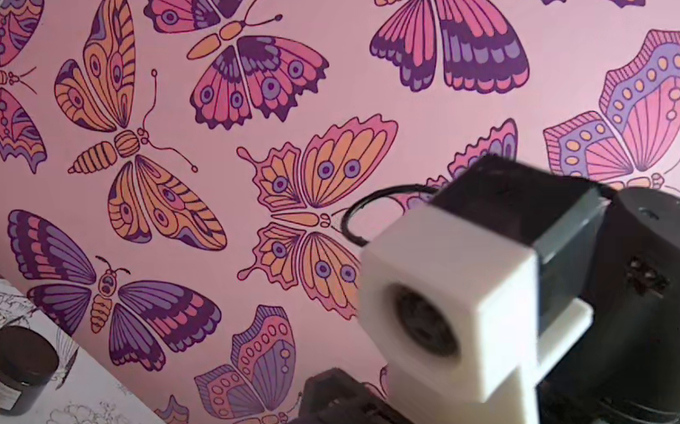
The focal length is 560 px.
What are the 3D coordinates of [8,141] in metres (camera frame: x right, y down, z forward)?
(-0.455, -0.091, 0.730)

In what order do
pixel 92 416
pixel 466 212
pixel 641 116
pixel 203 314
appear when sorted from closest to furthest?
pixel 466 212, pixel 92 416, pixel 641 116, pixel 203 314

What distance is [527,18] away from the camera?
689mm

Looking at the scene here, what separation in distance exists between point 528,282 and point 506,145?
1.940 feet

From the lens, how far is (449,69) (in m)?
0.698

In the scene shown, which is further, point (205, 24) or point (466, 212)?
point (205, 24)

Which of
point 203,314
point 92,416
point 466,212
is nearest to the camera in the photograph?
point 466,212

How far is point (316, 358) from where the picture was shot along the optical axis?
731 millimetres

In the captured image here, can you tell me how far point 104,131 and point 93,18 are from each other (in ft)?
0.427

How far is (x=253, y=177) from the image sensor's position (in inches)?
28.34

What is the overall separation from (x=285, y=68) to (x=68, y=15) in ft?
0.951

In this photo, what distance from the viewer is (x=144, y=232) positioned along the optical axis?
731 mm

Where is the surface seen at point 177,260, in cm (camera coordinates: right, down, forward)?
(-22.2, 6.1, 73.1)

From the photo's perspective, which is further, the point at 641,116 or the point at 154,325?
the point at 154,325

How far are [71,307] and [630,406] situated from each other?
723 mm

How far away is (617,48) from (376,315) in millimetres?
634

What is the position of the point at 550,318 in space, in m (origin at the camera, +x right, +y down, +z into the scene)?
(0.051, 0.026, 0.150)

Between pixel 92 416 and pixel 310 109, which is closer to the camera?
pixel 92 416

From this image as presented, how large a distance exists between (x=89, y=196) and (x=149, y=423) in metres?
0.298

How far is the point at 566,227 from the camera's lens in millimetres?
138

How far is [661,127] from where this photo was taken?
689 mm

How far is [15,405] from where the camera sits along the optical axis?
0.511 m

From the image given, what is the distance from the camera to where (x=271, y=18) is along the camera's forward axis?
0.705 m
